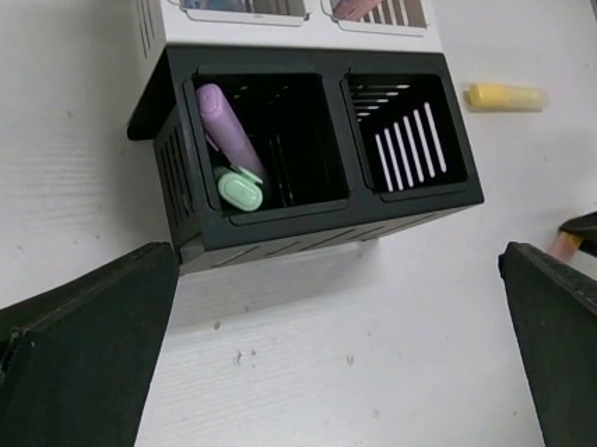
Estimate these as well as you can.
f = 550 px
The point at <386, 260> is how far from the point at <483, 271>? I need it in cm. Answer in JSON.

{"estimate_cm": 10.9}

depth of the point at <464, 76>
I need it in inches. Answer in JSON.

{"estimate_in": 21.5}

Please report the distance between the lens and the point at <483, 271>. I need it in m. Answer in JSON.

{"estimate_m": 0.503}

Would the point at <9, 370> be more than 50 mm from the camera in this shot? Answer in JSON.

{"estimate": true}

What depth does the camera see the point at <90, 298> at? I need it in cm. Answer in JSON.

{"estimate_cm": 10.9}

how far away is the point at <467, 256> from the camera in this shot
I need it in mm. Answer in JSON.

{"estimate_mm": 498}

